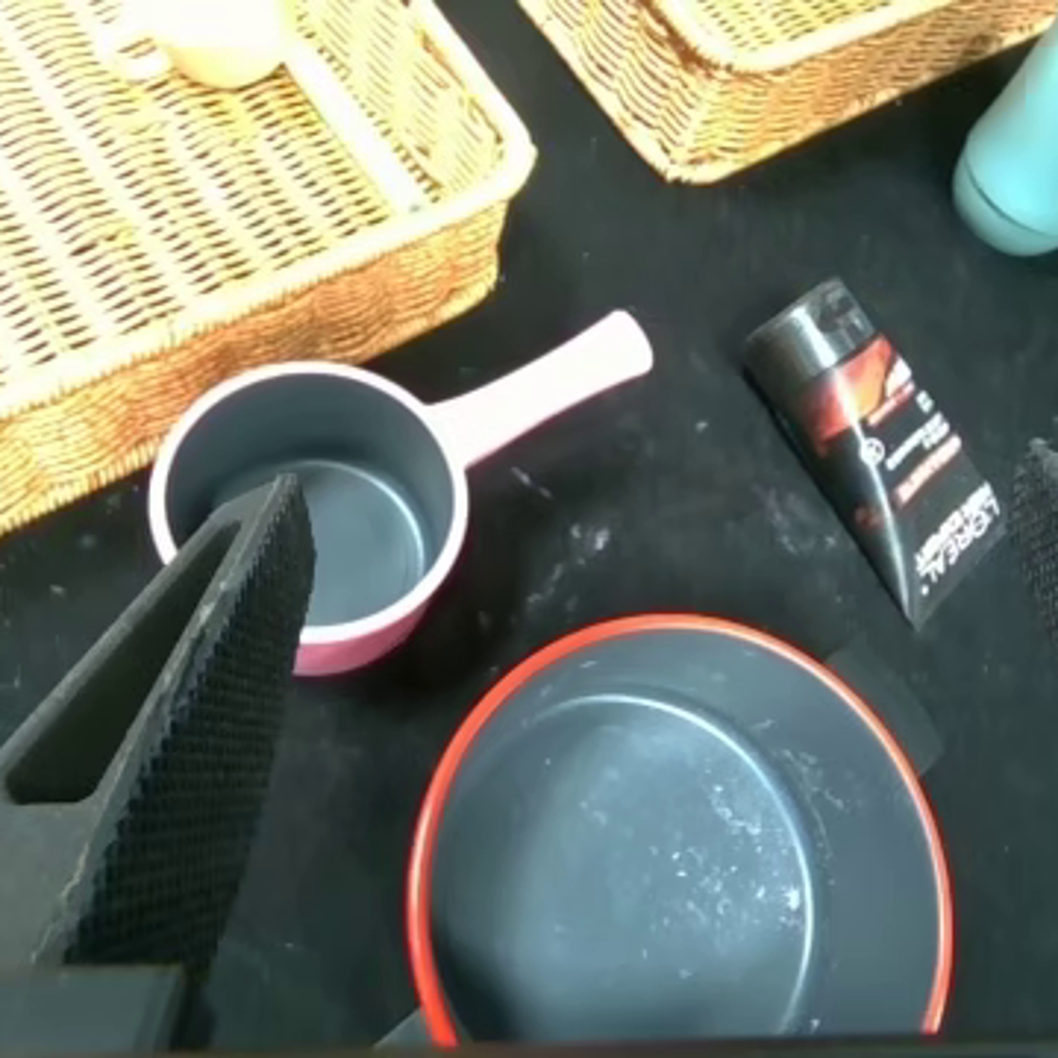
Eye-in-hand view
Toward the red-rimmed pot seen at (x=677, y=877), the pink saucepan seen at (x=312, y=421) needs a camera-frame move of 118 millimeters to the right, 147 millimeters down and 1 millimeter back.
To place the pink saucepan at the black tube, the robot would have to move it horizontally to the right in the image.
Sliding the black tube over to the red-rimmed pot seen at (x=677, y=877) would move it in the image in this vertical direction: down.
